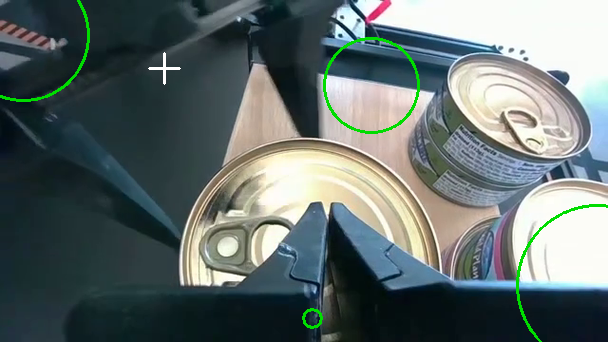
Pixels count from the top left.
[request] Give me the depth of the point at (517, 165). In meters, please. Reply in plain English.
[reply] Depth: 0.173 meters.
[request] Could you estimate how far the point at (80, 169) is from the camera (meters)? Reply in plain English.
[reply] Maybe 0.112 meters.
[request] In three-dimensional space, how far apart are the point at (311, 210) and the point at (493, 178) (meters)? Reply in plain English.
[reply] Looks like 0.144 meters.
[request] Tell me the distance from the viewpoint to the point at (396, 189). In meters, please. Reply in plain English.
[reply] That's 0.117 meters.
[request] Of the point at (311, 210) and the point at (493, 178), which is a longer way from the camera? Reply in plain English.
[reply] The point at (493, 178) sits farther back.
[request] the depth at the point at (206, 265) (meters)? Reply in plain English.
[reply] I'd estimate 0.102 meters.
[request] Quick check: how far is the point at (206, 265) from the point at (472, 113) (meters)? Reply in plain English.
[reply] ~0.164 meters
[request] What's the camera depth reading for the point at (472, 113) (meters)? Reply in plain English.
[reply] It's 0.179 meters away.
